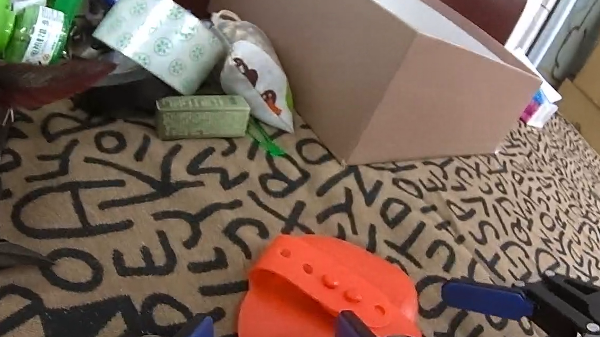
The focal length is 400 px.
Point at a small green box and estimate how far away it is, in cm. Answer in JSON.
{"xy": [204, 117], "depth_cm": 24.9}
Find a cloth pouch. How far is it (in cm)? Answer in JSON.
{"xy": [262, 80], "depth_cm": 26.7}
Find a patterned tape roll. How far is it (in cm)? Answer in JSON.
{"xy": [161, 38], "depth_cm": 22.1}
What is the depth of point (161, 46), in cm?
22.2
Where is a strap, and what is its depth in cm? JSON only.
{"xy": [330, 282], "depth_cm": 18.8}
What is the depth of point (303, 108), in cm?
31.5
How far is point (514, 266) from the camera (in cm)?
28.2
